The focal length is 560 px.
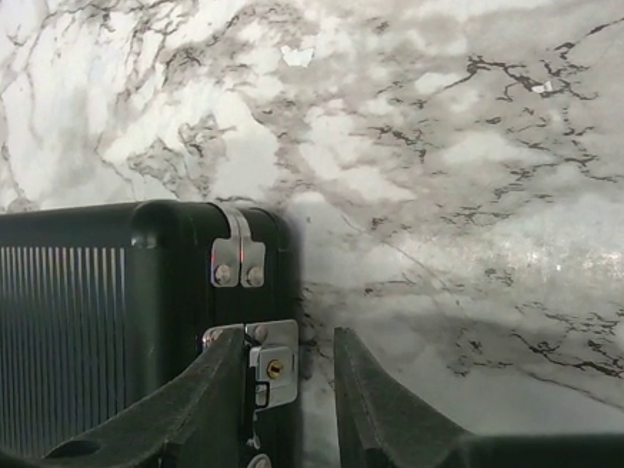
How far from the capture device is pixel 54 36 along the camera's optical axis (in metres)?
0.325

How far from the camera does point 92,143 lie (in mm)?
298

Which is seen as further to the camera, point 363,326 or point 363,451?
point 363,326

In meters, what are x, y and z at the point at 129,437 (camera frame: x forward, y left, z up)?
(0.078, 0.026, -0.029)

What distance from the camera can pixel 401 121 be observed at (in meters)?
0.177

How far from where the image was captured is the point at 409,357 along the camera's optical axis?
0.173 m

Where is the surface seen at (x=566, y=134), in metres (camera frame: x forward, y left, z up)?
(0.146, -0.066, 0.026)

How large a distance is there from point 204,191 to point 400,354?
11.1 centimetres

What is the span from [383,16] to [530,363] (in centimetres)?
11.5

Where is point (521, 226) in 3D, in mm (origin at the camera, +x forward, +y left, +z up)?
(152, -57, 2)

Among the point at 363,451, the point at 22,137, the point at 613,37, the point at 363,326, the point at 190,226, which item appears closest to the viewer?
the point at 363,451

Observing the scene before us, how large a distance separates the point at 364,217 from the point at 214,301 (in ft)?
0.185

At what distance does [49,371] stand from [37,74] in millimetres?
217

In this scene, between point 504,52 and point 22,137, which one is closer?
point 504,52

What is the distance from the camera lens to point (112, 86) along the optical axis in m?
0.285

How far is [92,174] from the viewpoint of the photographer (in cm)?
29.7

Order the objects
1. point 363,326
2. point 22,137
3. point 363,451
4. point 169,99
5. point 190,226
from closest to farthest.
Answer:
point 363,451
point 190,226
point 363,326
point 169,99
point 22,137

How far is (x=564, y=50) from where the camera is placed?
14.6 cm

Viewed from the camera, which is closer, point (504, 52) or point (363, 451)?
point (363, 451)

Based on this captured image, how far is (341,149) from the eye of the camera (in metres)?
0.192

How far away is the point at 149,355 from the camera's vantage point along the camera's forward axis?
0.156 metres

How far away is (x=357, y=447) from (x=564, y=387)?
0.302 ft

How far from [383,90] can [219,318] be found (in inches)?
3.49
